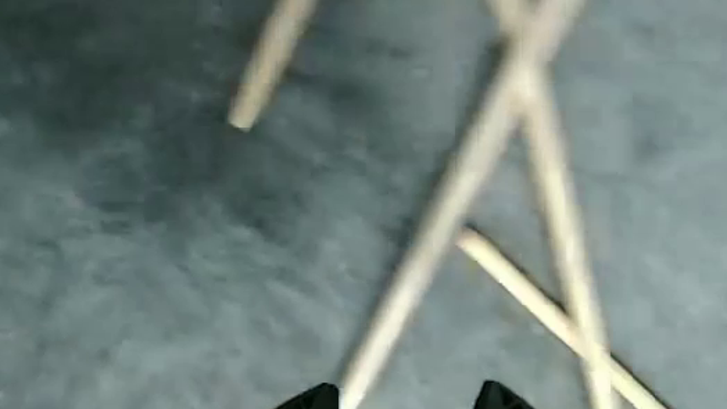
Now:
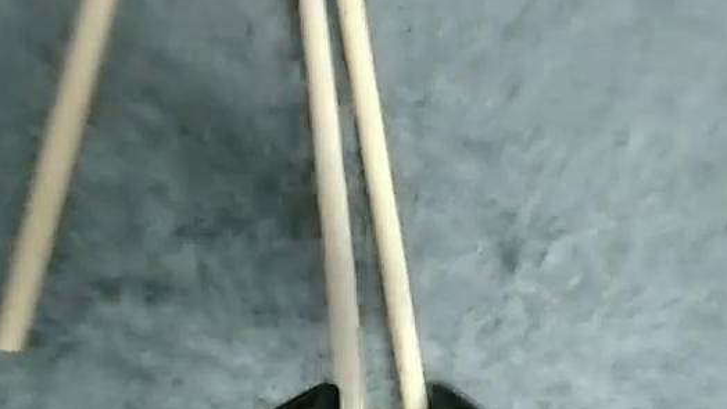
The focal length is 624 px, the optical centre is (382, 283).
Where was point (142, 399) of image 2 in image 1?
[332, 199]
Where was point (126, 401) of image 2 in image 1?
[320, 197]
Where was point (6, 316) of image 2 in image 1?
[240, 99]
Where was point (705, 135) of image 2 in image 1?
out of view
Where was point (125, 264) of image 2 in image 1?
[346, 78]
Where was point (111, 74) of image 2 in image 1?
out of view
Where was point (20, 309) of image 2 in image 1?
[254, 95]
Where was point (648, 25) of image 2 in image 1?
out of view
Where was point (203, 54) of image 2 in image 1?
out of view
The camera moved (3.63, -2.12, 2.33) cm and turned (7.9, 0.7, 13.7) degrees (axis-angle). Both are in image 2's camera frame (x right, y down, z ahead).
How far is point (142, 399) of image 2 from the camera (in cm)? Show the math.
In image 1: (332, 199)
Lens distortion: small
With the camera's turn undone = (332, 199) rotated by (-7.9, -0.7, -13.7) degrees = (317, 300)
Parallax in x = 317 - 142 = 175 px
Pixels from centre = 317 - 382 = -65 px
Depth = (focal length * move right - pixels from centre * move ahead) / parallax = (624 * 3.63 - (-65) * 2.33) / 175 = (2265.12 - (-151.45)) / 175 = 2416.57 / 175 = 13.8 cm
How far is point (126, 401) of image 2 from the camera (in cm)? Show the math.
In image 1: (320, 197)
Lens distortion: small
With the camera's turn undone = (320, 197) rotated by (-7.9, -0.7, -13.7) degrees = (305, 301)
Parallax in x = 305 - 126 = 179 px
Pixels from centre = 305 - 382 = -77 px
Depth = (focal length * move right - pixels from centre * move ahead) / parallax = (624 * 3.63 - (-77) * 2.33) / 179 = (2265.12 - (-179.41)) / 179 = 2444.53 / 179 = 13.7 cm
